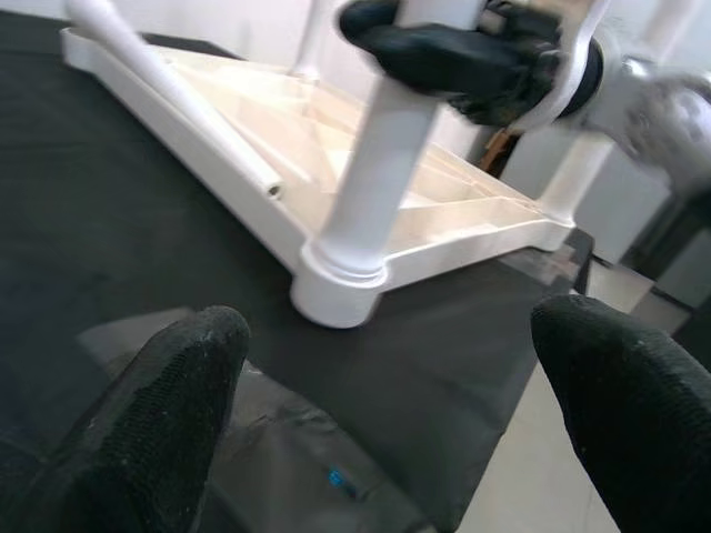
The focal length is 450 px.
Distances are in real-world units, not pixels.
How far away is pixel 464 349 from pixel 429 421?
7.4cm

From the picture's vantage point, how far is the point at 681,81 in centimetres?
22.8

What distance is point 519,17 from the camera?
0.20 meters

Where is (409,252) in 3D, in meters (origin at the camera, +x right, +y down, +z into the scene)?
(0.032, -0.008, 0.285)

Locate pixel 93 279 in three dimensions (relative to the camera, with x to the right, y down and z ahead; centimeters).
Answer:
(-13.0, 0.7, 22.1)

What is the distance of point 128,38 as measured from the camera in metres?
0.38

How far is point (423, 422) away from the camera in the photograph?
0.22 m

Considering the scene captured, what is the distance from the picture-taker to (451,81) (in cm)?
17.9

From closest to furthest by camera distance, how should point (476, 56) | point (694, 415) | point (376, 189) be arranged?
point (694, 415), point (476, 56), point (376, 189)

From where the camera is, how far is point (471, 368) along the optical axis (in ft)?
0.88

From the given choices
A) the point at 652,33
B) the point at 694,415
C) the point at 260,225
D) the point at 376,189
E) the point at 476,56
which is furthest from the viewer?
the point at 652,33

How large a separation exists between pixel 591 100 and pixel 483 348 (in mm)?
158

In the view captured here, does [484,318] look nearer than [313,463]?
No

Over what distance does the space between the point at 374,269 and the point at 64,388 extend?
0.477 feet

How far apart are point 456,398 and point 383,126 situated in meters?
0.15

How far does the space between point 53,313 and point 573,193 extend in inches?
18.16

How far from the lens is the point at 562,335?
0.09m

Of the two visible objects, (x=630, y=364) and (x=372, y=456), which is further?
(x=372, y=456)

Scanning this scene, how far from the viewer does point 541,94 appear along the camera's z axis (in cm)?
20.8

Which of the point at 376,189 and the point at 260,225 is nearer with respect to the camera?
the point at 376,189

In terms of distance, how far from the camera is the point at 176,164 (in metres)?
0.35

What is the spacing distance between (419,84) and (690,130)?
0.15 meters

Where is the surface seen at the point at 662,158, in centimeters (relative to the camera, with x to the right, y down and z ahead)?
(16.1, -5.7, 23.5)
